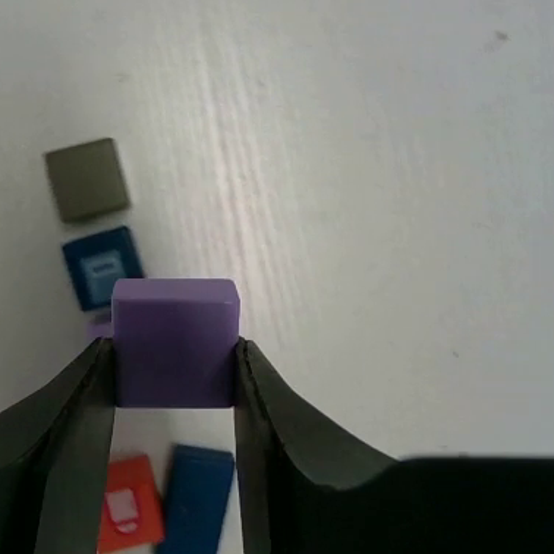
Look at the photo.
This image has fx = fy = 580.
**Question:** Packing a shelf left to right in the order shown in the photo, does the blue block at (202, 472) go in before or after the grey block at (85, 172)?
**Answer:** After

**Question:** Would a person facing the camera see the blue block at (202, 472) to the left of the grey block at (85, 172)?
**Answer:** Yes

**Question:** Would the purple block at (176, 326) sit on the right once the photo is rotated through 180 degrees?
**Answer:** Yes

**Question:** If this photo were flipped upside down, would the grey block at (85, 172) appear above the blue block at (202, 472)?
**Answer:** No

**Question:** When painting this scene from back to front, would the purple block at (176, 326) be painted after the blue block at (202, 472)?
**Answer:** Yes

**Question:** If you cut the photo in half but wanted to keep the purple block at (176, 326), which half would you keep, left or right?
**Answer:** Left

